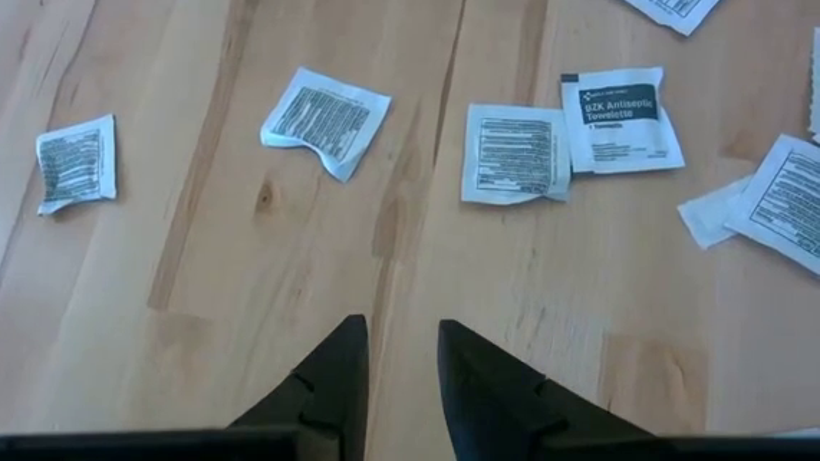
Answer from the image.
Q: how much to move the arm left or right and up or down so it lines up with the square packet at pixel <621, 128>
[1] 11.4 cm to the left, then 3.7 cm up [2] 11.4 cm to the right, then 3.7 cm down [3] 11.4 cm to the left, then 3.7 cm down [4] 11.4 cm to the right, then 3.7 cm up
A: [4]
Q: fingertips to the square packet at pixel <621, 128>, forward component along the gripper's axis only?
[1] 6.8 cm [2] 13.7 cm
A: [2]
